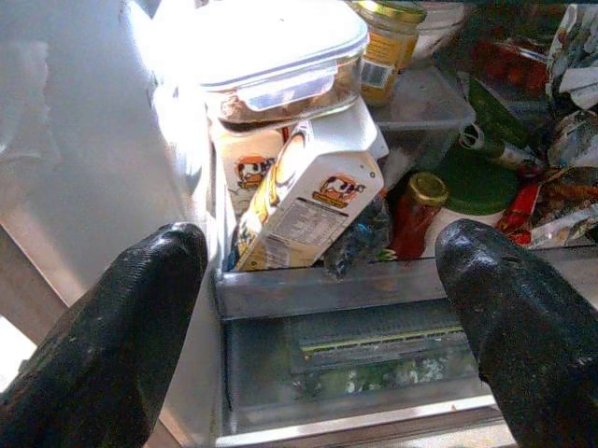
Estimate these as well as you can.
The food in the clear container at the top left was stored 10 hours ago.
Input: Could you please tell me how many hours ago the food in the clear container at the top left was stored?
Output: The food in that container was stored 10 hours ago.
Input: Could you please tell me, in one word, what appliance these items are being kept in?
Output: Refrigerator
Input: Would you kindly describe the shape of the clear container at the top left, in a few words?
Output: Rectangular with rounded corners
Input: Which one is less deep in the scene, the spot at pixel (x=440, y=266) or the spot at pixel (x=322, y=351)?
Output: The spot at pixel (x=440, y=266)
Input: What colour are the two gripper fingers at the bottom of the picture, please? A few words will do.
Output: Shiny black
